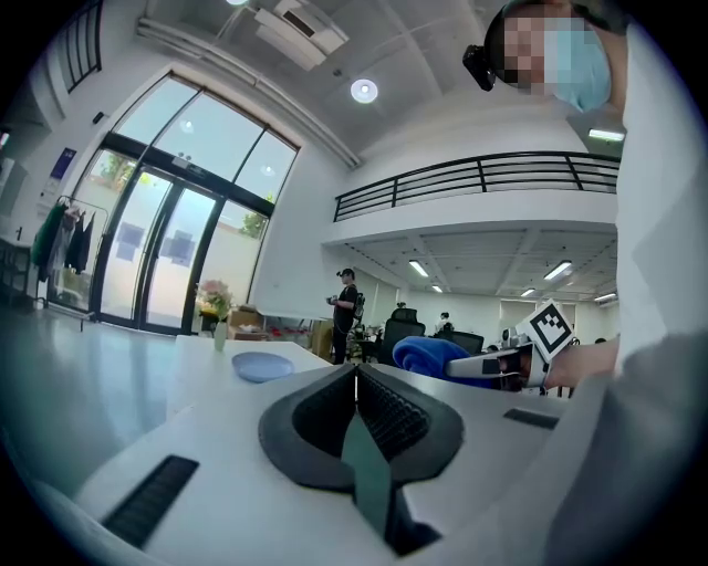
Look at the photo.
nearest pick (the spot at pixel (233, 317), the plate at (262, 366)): plate at (262, 366)
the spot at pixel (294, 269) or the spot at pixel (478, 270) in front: spot at pixel (294, 269)
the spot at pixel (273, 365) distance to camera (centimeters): 64
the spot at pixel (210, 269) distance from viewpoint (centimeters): 219
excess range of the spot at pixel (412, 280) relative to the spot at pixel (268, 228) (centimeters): 323
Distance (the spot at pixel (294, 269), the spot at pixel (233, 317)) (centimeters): 143
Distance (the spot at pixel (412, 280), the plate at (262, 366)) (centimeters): 604
